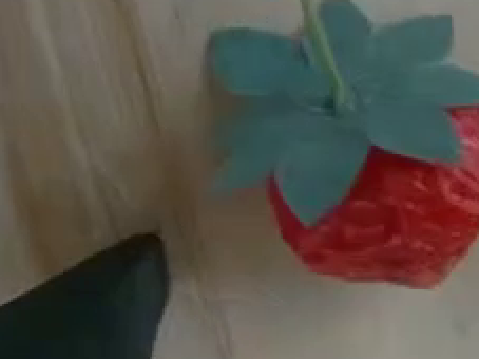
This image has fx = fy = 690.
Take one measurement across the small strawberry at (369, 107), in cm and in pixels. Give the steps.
Physical span ~ 4.1 cm
Edges: (278, 220), (444, 14)
Span in pixels = sqrt((444 - 278)**2 + (220 - 14)**2) = 265 px
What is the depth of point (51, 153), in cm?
9.8
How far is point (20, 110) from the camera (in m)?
0.10
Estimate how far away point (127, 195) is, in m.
0.10
